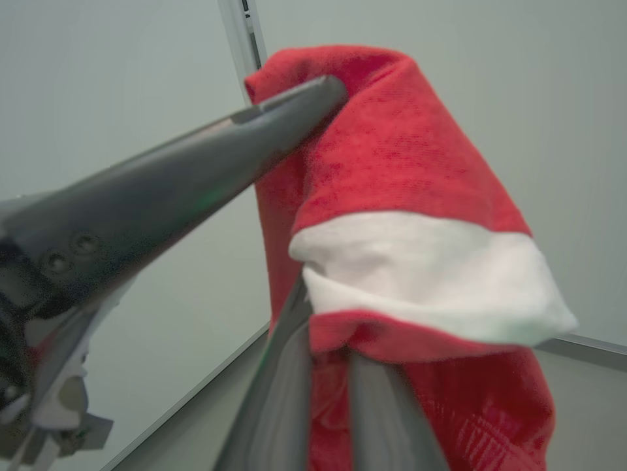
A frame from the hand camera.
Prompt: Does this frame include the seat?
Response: nope

Prompt: I want to know how far point 48,441 is from the camera. Round it.
Response: 9 cm

Prompt: Estimate the camera's range to point 451,322. Round it.
Response: 7 cm

Prompt: Quick one: depth of the clothing at 397,164? Round it.
Response: 8 cm

